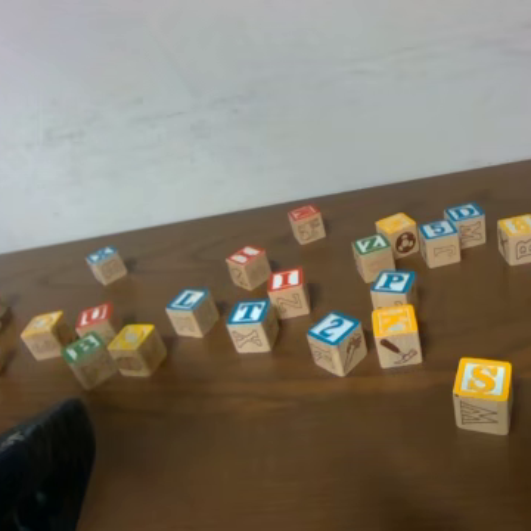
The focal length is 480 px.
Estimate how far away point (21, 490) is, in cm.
7.2
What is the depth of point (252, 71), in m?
0.55
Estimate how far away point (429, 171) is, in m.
0.60
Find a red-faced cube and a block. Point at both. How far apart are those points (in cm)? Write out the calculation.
Red-faced cube: pixel (288, 292), depth ≈ 40.1 cm
Block: pixel (337, 337), depth ≈ 33.2 cm
Gap in the image plane ≈ 4.7 cm
Depth gap = 40.1 - 33.2 = 6.9 cm
Straight-line distance = √(gap in the image plane² + depth gap²) = √(4.7² + 6.9²) = 8.3 cm
